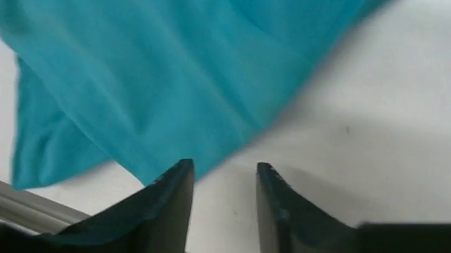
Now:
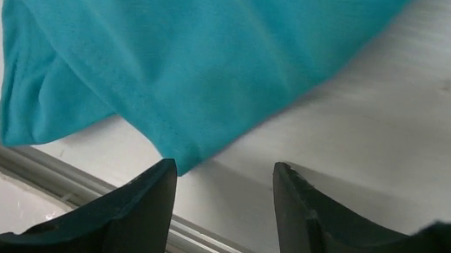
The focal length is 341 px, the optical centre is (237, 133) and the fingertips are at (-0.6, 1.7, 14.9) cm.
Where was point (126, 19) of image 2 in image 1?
[122, 89]
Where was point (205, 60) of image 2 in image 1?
[182, 118]
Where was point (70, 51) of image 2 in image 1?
[76, 112]
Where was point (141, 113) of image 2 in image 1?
[131, 156]
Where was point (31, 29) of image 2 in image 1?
[42, 96]
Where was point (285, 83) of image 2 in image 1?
[239, 132]
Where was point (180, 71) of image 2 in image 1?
[163, 126]
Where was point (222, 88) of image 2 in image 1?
[194, 138]
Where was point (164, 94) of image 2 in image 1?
[150, 143]
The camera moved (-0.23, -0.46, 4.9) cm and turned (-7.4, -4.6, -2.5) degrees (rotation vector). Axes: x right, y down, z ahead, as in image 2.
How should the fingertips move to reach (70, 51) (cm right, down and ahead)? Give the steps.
Match in image 1: (76, 112)
Lens distortion: small
With the camera's turn undone = (76, 112) rotated by (7.4, 4.6, 2.5) degrees = (108, 62)
Shift in x = 108 - 70 = 38 px
Pixels from centre = 108 - 237 = -129 px
Depth = (focal length * move right - pixels from centre * move ahead) / shift = (341 * (-0.23) - (-129) * 4.9) / 38 = (-78.43 - (-632.1)) / 38 = 553.67 / 38 = 14.6 cm
Right of the camera = (x - centre x) * depth / focal length = (70 - 237) * 14.6 / 341 = -7.2 cm
Down from the camera = (y - centre y) * depth / focal length = (51 - 133) * 14.6 / 341 = -3.5 cm
From the fingertips = (right, down, depth) - fingertips = (-7.2, -3.5, 14.6) - (-0.6, 1.7, 14.9) = (-6.6, -5.2, -0.3) cm
Between the fingers? no
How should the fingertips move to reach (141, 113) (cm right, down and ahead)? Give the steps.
Match in image 1: (131, 156)
Lens distortion: small
With the camera's turn undone = (131, 156) rotated by (7.4, 4.6, 2.5) degrees = (160, 108)
Shift in x = 160 - 141 = 19 px
Pixels from centre = 160 - 237 = -77 px
Depth = (focal length * move right - pixels from centre * move ahead) / shift = (341 * (-0.23) - (-77) * 4.9) / 19 = (-78.43 - (-377.3)) / 19 = 298.87 / 19 = 15.7 cm
Right of the camera = (x - centre x) * depth / focal length = (141 - 237) * 15.7 / 341 = -4.4 cm
Down from the camera = (y - centre y) * depth / focal length = (113 - 133) * 15.7 / 341 = -0.9 cm
From the fingertips = (right, down, depth) - fingertips = (-4.4, -0.9, 15.7) - (-0.6, 1.7, 14.9) = (-3.8, -2.6, 0.8) cm
Between the fingers? no
